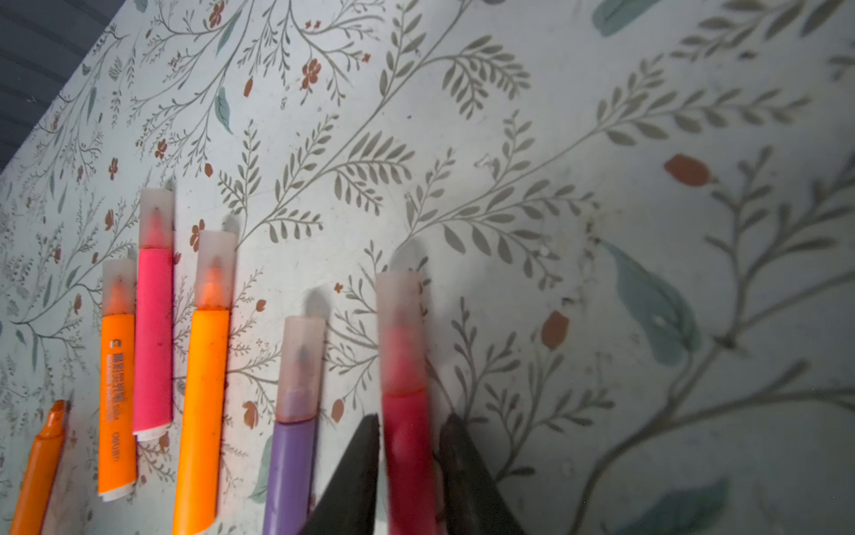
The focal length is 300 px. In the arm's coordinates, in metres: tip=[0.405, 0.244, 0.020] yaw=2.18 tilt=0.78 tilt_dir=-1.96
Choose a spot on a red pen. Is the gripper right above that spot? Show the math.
Red pen: at (409, 454)
Going straight down, the gripper lands at: (408, 432)
Gap right in the image ≈ 0.002 m
Gap up in the image ≈ -0.005 m
Image right, in the arm's axes = (cos(yaw), sin(yaw)) = (cos(2.18), sin(2.18)) = (-0.572, 0.820)
Image up, in the arm's axes = (-sin(yaw), cos(yaw)) = (-0.820, -0.572)
Move = gap right · image right + gap up · image up = 0.002 · (-0.572, 0.820) + (-0.005) · (-0.820, -0.572) = (0.003, 0.004) m
Goal = tip + move = (0.405, 0.244) + (0.003, 0.004) = (0.408, 0.248) m
Distance to move = √(0.003² + 0.004²) = 0.005 m
Lined up (within 0.02 m)? 0.005 < 0.02, so yes
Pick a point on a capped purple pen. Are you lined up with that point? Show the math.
Capped purple pen: at (291, 462)
Going straight down, the gripper lands at: (408, 432)
Gap right in the image ≈ -0.049 m
Gap up in the image ≈ -0.017 m
Image right, in the arm's axes = (cos(yaw), sin(yaw)) = (cos(2.18), sin(2.18)) = (-0.572, 0.820)
Image up, in the arm's axes = (-sin(yaw), cos(yaw)) = (-0.820, -0.572)
Move = gap right · image right + gap up · image up = -0.049 · (-0.572, 0.820) + (-0.017) · (-0.820, -0.572) = (0.042, -0.030) m
Goal = tip + move = (0.405, 0.244) + (0.042, -0.030) = (0.447, 0.214) m
Distance to move = √(0.042² + (-0.030)²) = 0.052 m
Lined up (within 0.02 m)? 0.052 ≥ 0.02, so no
